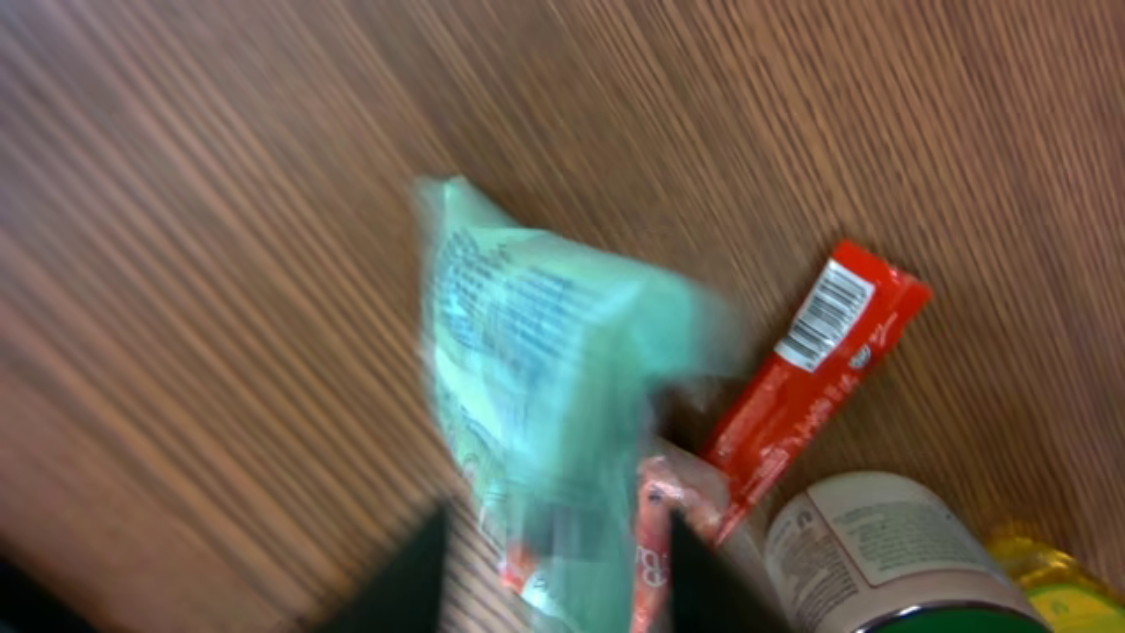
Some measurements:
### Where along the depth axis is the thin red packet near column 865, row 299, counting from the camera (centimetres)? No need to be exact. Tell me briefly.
I'd say 17 centimetres.

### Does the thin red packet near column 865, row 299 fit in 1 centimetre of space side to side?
no

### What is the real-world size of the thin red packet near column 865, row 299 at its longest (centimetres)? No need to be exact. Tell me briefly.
About 8 centimetres.

